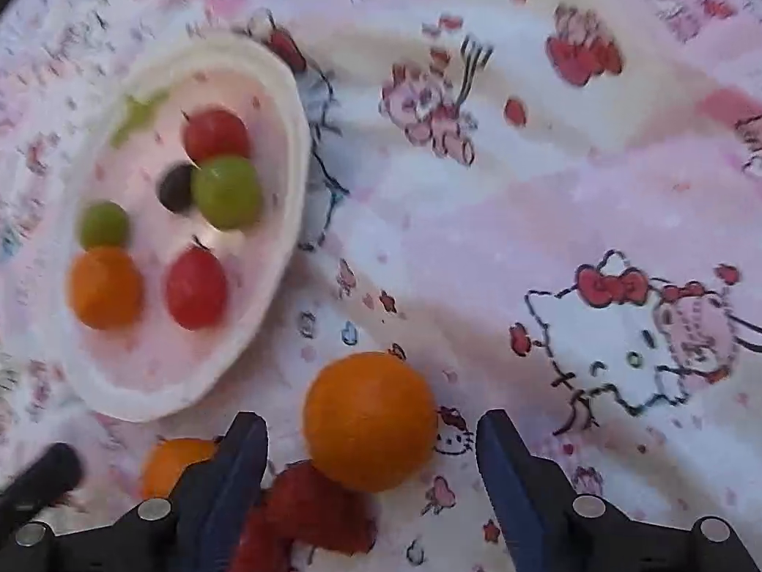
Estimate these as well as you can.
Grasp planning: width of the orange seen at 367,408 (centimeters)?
4.1

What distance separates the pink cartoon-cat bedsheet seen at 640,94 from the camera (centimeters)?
11.6

